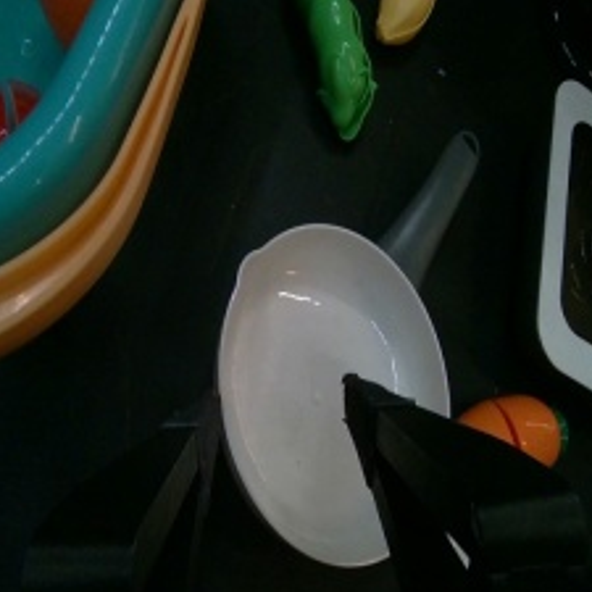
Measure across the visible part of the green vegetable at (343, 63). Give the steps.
Physical size ≈ 3.3 cm
Endpoints: (319, 70), (370, 57)
Size in the image = sqrt((370 - 319)^2 + (70 - 57)^2) = 53 px
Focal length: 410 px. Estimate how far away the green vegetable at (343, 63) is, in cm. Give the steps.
Distance from the camera = focal length * physical size / size in the image = 410 * 3.3 / 53 = 25.5 cm
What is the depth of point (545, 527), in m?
0.072
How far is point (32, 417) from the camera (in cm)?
19.8
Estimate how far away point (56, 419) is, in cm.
20.0
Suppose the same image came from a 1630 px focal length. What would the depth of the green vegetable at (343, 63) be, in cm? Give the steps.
Distance from the camera = focal length * physical size / size in the image = 1630 * 3.3 / 53 = 101.5 cm
